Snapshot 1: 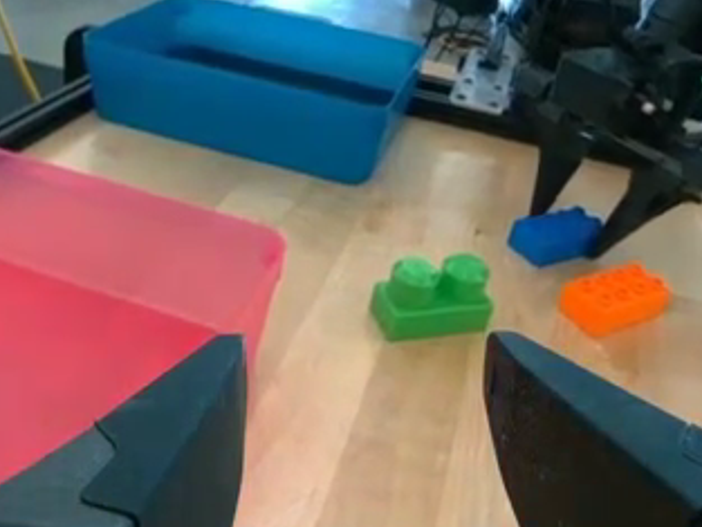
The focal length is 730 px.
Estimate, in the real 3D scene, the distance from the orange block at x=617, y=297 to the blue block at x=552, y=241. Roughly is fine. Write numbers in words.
Seven centimetres

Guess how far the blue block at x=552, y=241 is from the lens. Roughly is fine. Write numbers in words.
Fifty centimetres

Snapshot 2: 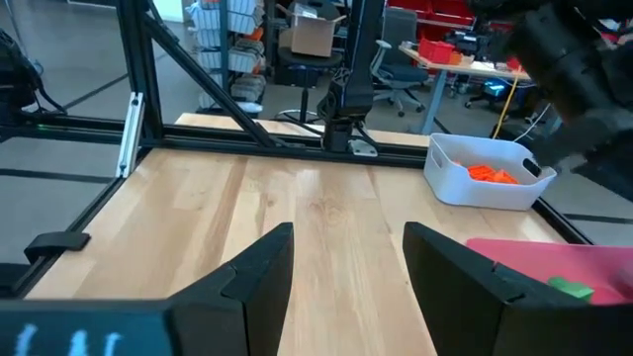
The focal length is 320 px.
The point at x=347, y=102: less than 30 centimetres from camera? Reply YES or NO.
NO

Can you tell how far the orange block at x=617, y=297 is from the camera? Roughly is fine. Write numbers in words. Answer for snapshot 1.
Forty-six centimetres

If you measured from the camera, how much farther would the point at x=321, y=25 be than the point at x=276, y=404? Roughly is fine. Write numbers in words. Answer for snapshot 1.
Thirty-two centimetres

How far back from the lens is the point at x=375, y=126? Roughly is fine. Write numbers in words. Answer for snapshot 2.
Two hundred ninety-four centimetres

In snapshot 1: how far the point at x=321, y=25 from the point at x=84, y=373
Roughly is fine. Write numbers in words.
Forty-four centimetres

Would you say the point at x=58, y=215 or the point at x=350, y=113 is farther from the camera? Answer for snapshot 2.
The point at x=350, y=113

